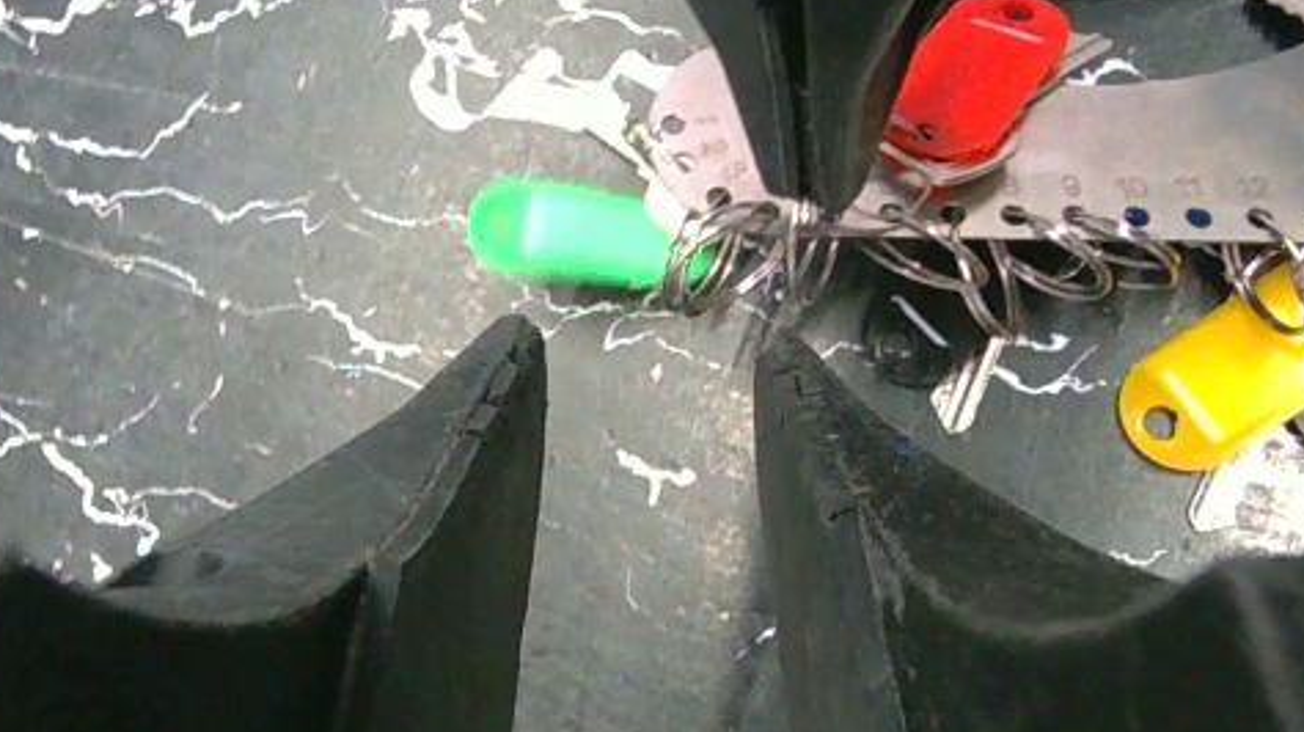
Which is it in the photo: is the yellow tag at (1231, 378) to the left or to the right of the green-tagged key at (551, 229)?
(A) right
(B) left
(A)
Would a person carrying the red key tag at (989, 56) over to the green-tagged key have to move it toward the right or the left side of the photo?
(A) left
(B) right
(A)
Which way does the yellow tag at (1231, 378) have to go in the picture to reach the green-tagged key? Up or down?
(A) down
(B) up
(B)
